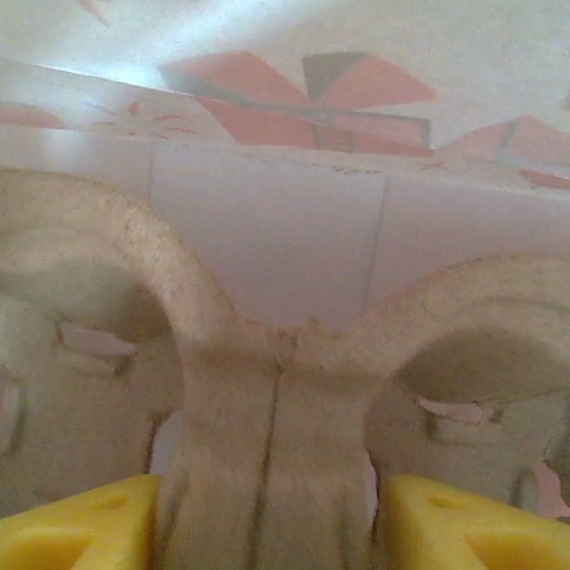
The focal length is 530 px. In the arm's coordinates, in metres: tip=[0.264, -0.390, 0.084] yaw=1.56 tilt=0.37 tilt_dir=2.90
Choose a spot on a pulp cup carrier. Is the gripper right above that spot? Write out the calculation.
Pulp cup carrier: pixel (276, 384)
Spot straight below the gripper: (275, 498)
Error right in the image ≈ -0.001 m
Error up in the image ≈ 0.026 m
Image right, in the arm's axes = (cos(yaw), sin(yaw)) = (cos(1.56), sin(1.56)) = (0.011, 1.000)
Image up, in the arm's axes = (-sin(yaw), cos(yaw)) = (-1.000, 0.011)
Move = error right × image right + error up × image up = -0.001 × (0.011, 1.000) + 0.026 × (-1.000, 0.011) = (-0.026, -0.001) m
Target = tip + move = (0.264, -0.390) + (-0.026, -0.001) = (0.238, -0.391) m
Distance to move = √((-0.026)² + (-0.001)²) = 0.026 m
Lined up (within 0.02 m)? 0.026 ≥ 0.02, so no
